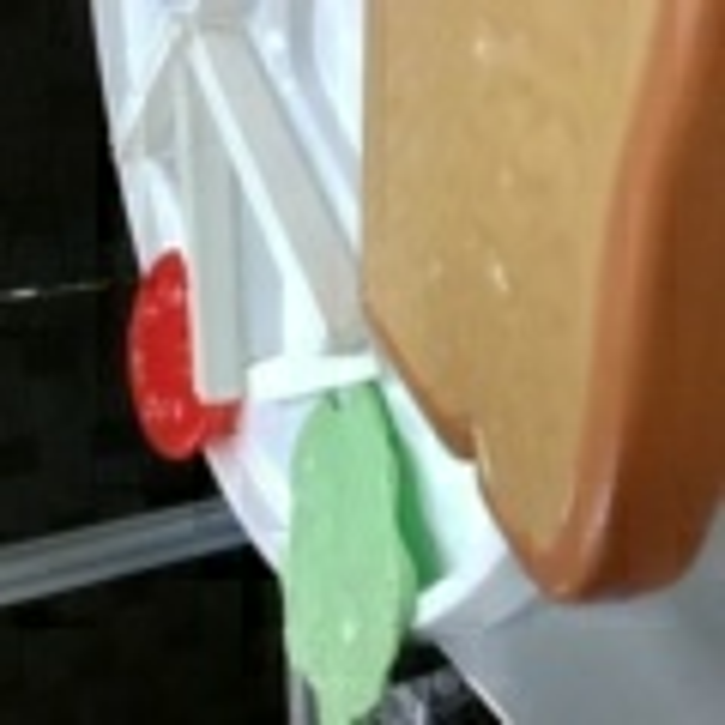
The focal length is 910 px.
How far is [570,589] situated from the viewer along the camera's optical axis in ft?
0.285

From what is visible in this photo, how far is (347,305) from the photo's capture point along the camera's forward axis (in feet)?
0.507

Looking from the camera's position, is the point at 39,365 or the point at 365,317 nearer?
the point at 365,317

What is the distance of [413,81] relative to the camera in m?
0.113

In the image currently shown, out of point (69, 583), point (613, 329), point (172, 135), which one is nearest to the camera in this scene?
point (613, 329)

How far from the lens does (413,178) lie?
0.117 metres

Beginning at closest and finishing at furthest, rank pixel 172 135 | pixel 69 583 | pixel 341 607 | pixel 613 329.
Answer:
1. pixel 613 329
2. pixel 341 607
3. pixel 172 135
4. pixel 69 583

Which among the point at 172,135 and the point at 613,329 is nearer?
the point at 613,329

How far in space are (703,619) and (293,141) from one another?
155 mm

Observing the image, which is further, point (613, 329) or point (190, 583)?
point (190, 583)

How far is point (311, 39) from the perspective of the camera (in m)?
0.180

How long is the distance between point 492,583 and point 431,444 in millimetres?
34

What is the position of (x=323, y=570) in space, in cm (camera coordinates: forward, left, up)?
(19.9, 1.5, -3.9)

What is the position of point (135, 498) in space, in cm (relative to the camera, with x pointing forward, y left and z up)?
(72.2, 20.2, -8.4)

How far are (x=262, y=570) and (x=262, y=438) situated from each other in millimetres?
545

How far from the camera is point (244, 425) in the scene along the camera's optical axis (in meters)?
0.270

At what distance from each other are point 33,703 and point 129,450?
0.221 metres

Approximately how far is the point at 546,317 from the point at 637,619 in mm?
192

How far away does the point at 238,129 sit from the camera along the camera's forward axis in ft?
0.566

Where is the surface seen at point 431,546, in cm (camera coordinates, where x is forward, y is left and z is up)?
(16.8, -0.7, -2.9)

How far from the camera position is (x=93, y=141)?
63.1 centimetres

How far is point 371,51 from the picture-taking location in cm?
13.1

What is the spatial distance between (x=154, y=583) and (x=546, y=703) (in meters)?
0.506
